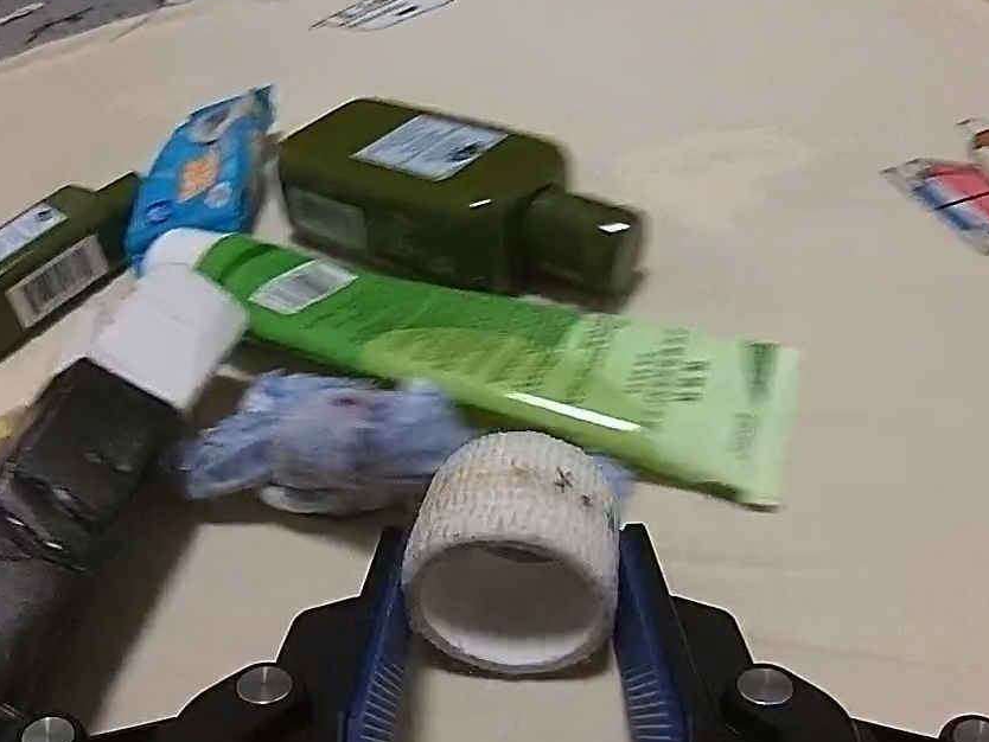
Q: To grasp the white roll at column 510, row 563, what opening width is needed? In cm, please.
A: 3.1cm
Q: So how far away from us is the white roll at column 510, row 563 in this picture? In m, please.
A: 0.105m
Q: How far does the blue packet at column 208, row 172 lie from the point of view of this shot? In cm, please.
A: 22.2cm
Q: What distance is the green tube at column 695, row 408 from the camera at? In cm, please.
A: 14.5cm
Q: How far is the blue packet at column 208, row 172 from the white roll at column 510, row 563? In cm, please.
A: 18.0cm
